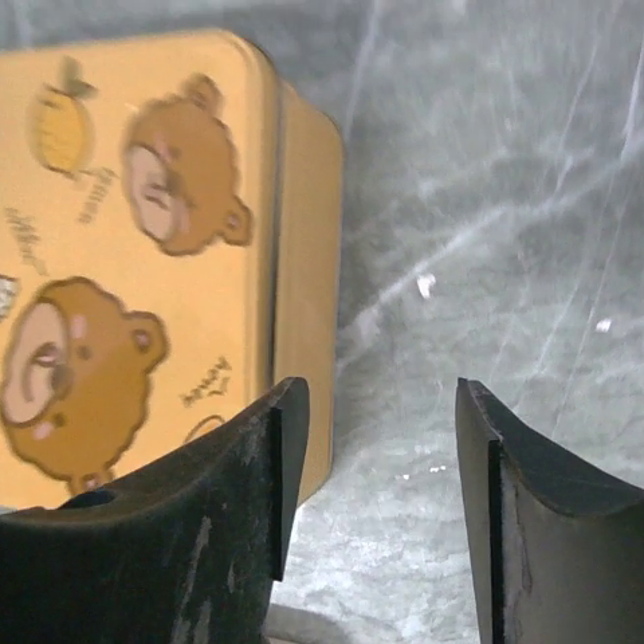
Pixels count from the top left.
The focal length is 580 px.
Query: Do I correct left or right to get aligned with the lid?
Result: left
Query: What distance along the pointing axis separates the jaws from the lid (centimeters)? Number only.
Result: 7.6
